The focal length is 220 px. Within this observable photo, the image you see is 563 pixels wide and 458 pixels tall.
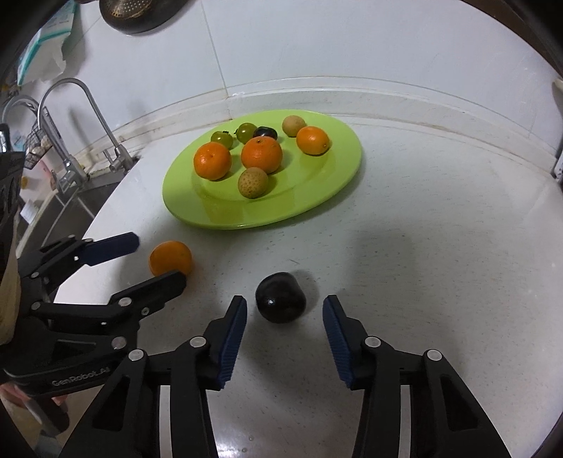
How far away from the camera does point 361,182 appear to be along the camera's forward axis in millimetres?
190

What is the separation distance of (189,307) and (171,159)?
0.247 meters

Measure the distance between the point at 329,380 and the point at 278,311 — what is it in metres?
0.051

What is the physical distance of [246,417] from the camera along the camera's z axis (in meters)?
0.095

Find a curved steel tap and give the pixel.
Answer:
(102,118)

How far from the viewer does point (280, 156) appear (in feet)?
0.635

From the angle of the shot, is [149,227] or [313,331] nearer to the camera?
[313,331]

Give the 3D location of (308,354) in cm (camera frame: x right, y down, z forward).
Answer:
(1.4, 6.6, 11.5)

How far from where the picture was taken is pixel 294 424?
90 millimetres

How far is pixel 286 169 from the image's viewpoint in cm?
20.7

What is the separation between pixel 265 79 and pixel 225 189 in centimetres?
20.8

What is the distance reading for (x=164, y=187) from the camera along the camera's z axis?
205 mm

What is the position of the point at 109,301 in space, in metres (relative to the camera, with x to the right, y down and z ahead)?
(-0.091, 0.031, 0.083)

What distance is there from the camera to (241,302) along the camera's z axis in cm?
10.7

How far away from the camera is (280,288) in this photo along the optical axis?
11.6cm

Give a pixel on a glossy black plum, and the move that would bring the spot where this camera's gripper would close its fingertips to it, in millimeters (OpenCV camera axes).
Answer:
(280, 297), offset (-3, -7, -15)

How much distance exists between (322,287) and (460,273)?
0.358ft

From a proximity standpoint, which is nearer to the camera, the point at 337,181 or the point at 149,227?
the point at 337,181
